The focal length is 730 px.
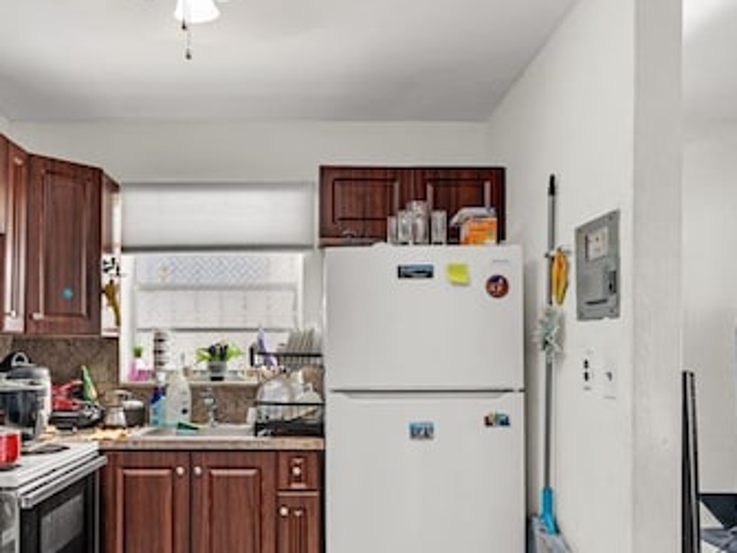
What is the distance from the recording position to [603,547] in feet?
7.65

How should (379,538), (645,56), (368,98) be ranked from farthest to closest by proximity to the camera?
(368,98), (379,538), (645,56)

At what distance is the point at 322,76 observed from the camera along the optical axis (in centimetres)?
332

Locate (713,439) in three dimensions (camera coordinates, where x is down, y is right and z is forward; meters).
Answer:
(0.84, 1.75, 3.82)

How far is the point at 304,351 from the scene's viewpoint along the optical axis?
3.57 m

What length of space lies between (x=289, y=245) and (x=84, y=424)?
53.9 inches

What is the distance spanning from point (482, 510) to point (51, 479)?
5.33ft

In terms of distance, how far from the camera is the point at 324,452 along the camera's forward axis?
3.05m

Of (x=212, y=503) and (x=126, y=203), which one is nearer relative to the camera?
(x=212, y=503)

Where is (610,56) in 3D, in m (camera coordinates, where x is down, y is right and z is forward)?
(-0.67, 0.74, 2.40)

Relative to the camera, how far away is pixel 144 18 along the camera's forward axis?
8.89 feet

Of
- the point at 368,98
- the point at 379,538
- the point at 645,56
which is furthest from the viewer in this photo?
the point at 368,98

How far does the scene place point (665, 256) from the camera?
86.6 inches

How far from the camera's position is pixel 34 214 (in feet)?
10.7

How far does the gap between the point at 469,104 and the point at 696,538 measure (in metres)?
2.20

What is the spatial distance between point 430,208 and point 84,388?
1.95 m

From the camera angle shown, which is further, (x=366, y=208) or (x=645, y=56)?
(x=366, y=208)

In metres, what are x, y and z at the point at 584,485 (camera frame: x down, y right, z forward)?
(0.72, 0.74, 2.53)

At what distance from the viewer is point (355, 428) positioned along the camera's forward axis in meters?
2.89

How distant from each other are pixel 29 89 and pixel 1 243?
2.69 ft

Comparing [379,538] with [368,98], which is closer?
[379,538]

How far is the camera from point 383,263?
295cm

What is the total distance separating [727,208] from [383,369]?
219cm
